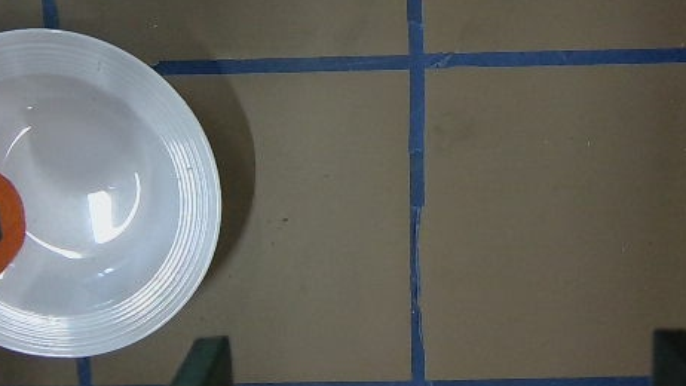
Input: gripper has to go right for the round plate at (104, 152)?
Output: No.
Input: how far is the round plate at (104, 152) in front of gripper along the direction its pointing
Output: 12.3 in or so.
